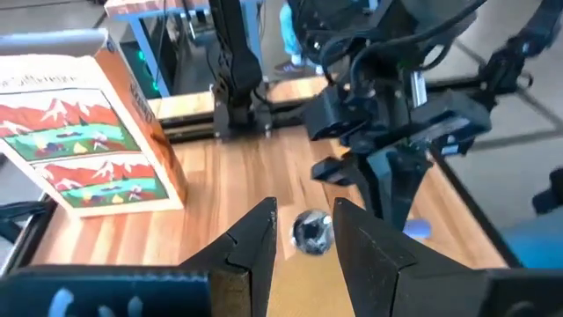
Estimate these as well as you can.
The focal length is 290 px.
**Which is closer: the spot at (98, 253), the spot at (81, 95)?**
the spot at (81, 95)

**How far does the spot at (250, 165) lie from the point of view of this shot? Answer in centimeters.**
roughly 57.6 cm

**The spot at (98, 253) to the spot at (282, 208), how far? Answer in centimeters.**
roughly 31.2 cm

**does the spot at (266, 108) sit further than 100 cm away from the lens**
no

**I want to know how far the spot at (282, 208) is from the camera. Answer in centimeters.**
roughly 50.2 cm

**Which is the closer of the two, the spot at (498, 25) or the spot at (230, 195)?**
the spot at (230, 195)

